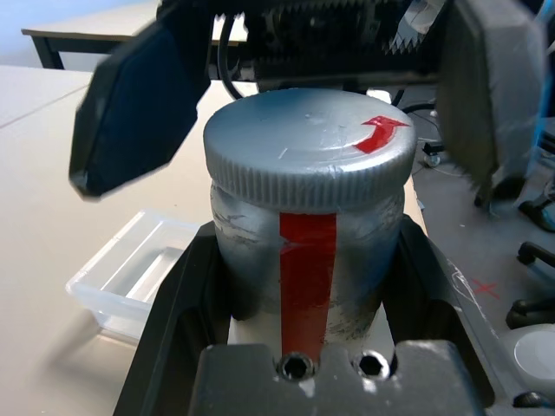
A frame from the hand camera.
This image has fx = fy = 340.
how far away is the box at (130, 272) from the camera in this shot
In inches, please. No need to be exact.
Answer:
11 in
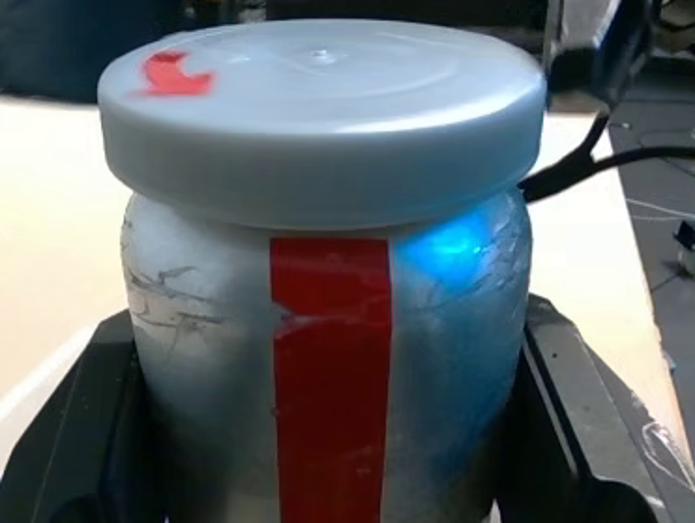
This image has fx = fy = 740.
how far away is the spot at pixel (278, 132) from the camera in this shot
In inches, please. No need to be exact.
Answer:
3 in
